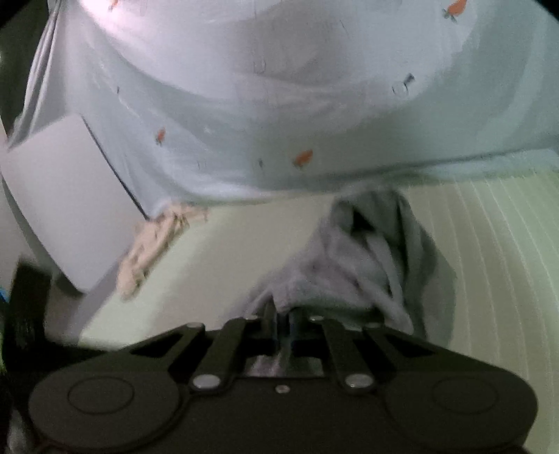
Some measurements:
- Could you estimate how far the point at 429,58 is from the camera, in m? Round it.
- 0.32 m
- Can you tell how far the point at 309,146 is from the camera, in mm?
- 553 mm
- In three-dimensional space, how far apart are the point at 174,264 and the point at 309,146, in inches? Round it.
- 17 in
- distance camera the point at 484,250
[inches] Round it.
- 12 in
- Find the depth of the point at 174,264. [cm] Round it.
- 59 cm
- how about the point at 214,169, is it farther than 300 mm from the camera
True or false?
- true
